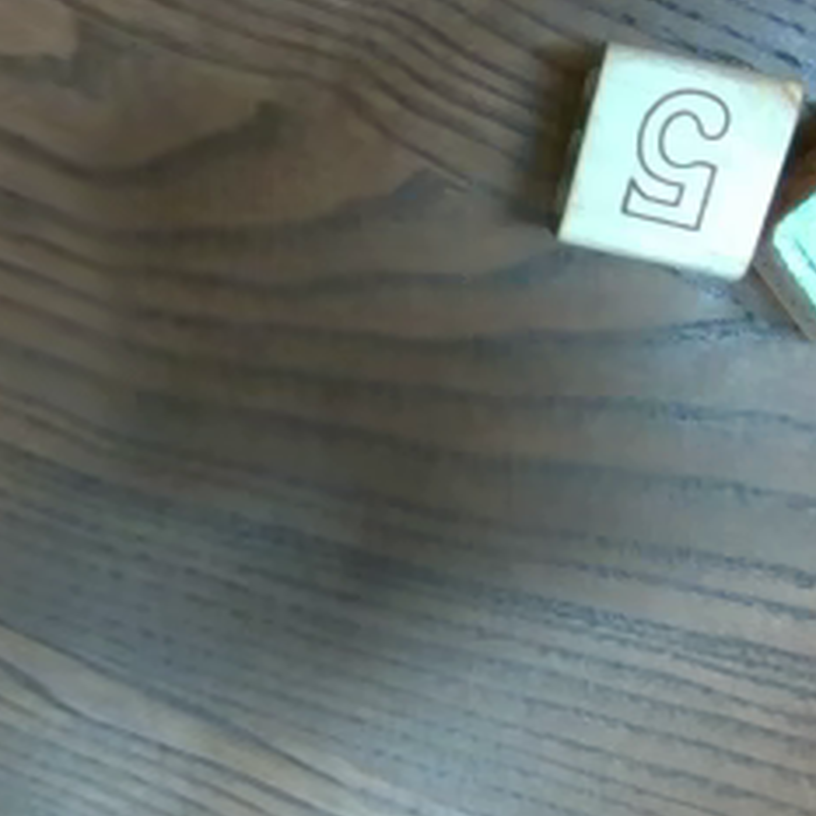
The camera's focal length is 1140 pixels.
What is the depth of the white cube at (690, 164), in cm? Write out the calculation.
True size ≈ 3.1 cm
Endpoints: (576, 140), (775, 182)
Apparent size = sqrt((775 - 576)^2 + (182 - 140)^2) = 203 px
Depth = focal length * true size / apparent size = 1140 * 3.1 / 203 = 17.4 cm
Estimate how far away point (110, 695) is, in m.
0.252
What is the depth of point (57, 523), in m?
0.239
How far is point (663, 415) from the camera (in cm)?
21.8
